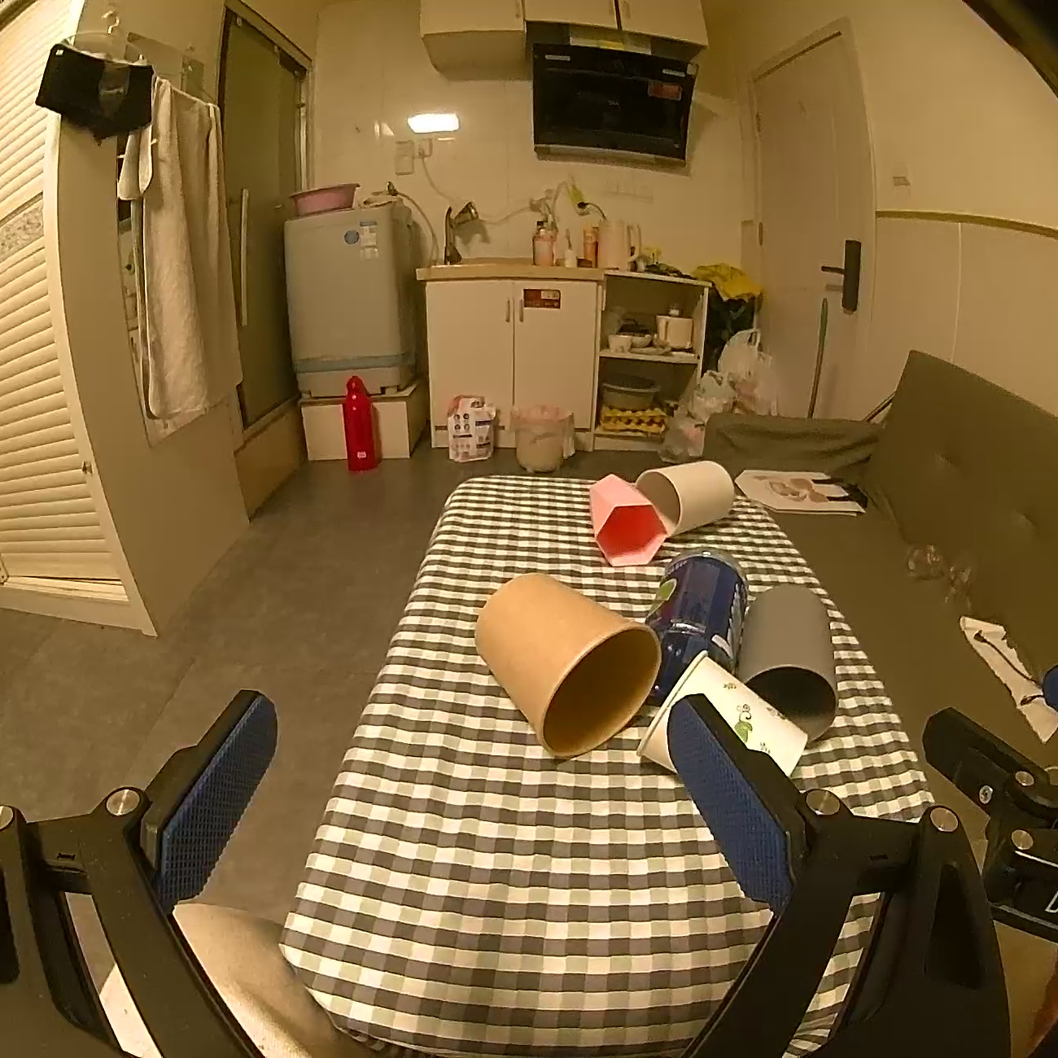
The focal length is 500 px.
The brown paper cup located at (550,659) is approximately 7.6 cm in width.
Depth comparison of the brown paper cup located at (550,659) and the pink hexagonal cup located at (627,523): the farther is the pink hexagonal cup.
